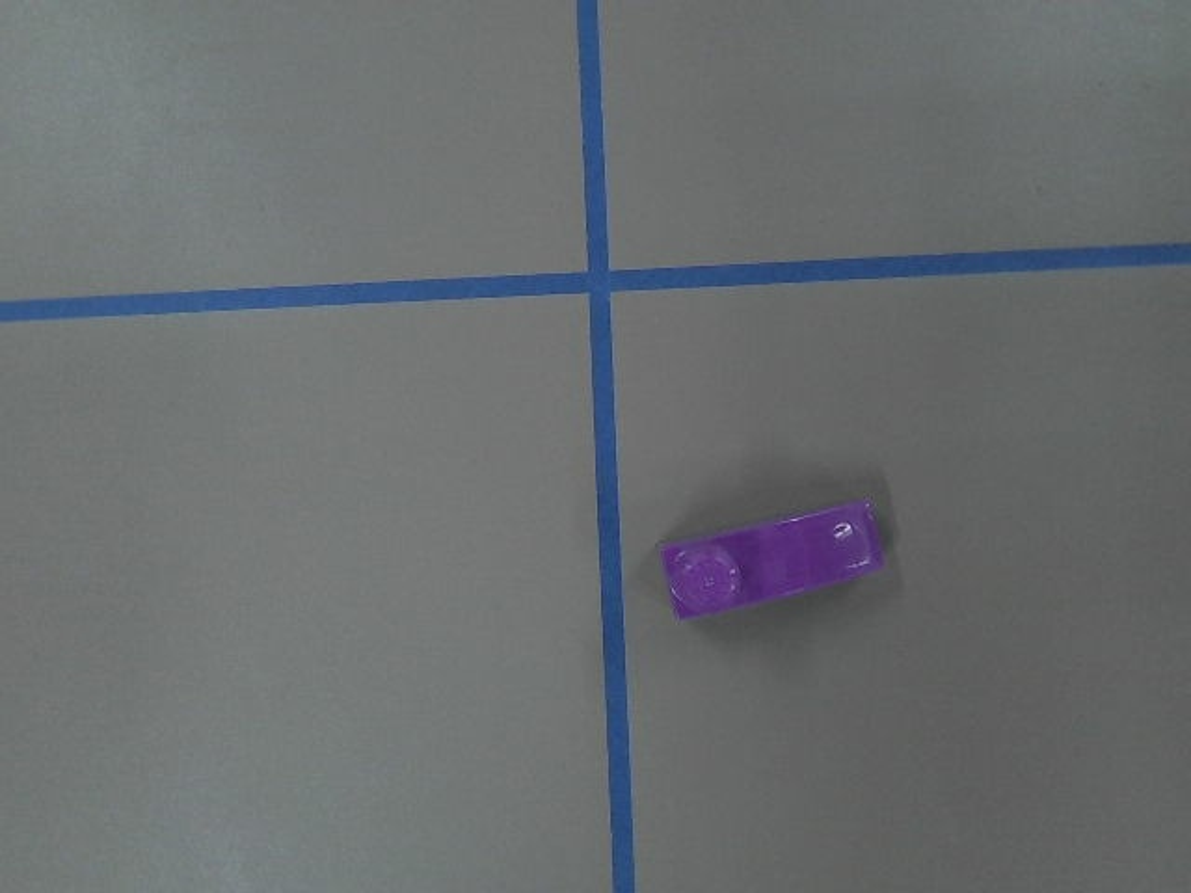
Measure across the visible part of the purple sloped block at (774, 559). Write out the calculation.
Physical size ≈ 3.1 cm
Endpoints: (766, 522), (783, 598)
Size in the image = √((783 - 766)² + (598 - 522)²) = 78 px
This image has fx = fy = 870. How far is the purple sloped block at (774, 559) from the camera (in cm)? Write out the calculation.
Distance = focal length · physical size / size in the image = 870 · 3.1 / 78 = 34.6 cm
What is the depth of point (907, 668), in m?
0.383
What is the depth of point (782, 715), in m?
0.384
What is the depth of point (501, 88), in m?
0.403
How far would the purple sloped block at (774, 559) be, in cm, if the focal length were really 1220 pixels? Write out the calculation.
Distance = focal length · physical size / size in the image = 1220 · 3.1 / 78 = 48.5 cm
